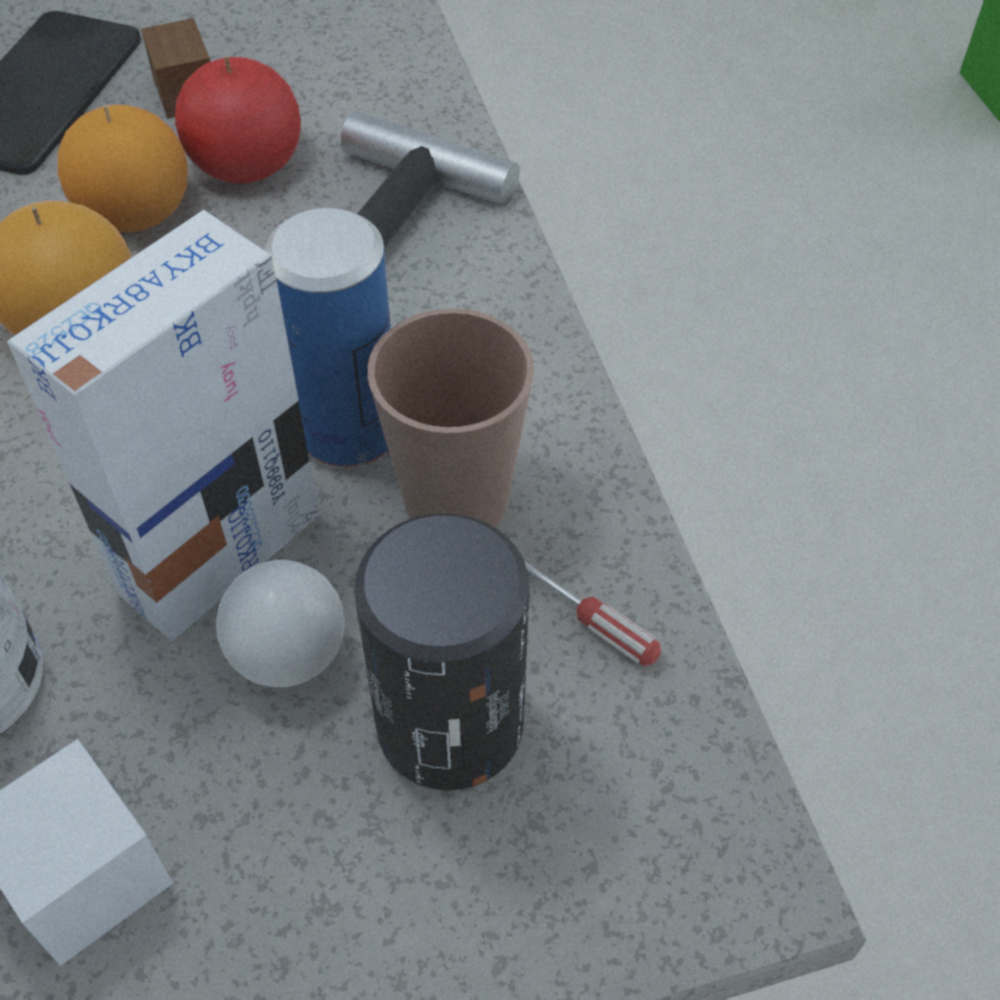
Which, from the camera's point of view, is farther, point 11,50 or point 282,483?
point 11,50

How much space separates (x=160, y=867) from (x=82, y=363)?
20.5 cm

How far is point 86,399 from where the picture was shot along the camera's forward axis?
0.47 m

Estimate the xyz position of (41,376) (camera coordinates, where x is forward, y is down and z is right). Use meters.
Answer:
(0.482, -0.046, -0.170)

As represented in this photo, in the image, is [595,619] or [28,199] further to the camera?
[28,199]

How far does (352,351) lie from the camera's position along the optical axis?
1.968ft

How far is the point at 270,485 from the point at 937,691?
1.05 m

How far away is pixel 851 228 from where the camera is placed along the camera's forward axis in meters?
1.88

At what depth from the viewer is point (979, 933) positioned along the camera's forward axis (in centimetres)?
128.1

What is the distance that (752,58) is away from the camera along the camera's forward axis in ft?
6.96

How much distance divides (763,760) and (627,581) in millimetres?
109

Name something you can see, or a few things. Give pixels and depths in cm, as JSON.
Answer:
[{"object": "cup", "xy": [452, 390], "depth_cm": 63.7}, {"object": "can", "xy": [445, 647], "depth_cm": 47.1}]

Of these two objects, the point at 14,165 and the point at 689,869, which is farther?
the point at 14,165

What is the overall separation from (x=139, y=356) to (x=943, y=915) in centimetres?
109.4

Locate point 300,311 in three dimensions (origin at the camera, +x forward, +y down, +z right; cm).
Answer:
(57.8, -8.4, -8.9)

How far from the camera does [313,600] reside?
0.56 meters

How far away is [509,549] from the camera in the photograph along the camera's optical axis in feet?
1.63

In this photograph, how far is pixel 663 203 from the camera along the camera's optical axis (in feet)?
6.27
